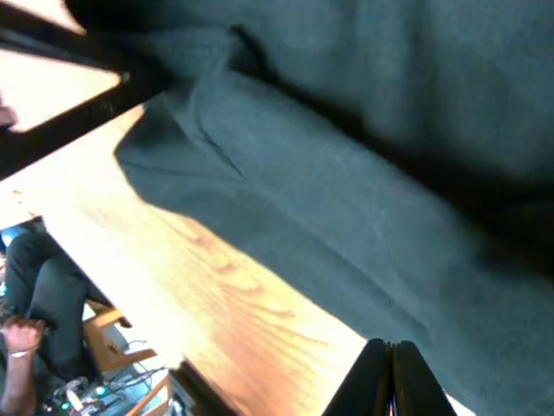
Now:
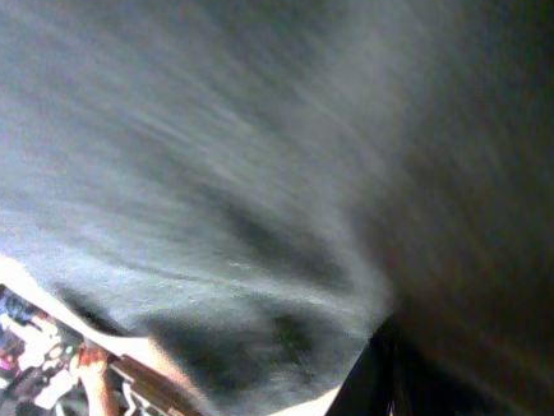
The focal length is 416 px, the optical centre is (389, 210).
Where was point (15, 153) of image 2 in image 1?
out of view
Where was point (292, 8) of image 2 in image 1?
out of view
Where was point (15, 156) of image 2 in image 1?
out of view
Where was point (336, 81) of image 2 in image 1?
out of view
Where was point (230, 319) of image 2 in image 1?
out of view
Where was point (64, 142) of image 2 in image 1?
out of view
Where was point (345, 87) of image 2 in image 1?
out of view
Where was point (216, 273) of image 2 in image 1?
out of view
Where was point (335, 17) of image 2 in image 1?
out of view
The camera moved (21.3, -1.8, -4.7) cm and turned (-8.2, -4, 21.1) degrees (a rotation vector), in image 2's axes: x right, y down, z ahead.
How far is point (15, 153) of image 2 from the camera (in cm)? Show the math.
In image 1: out of view, so can't triangulate
Depth ~ 10.3 cm
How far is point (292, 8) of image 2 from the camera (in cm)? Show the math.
In image 1: out of view, so can't triangulate
Depth ~ 6.1 cm
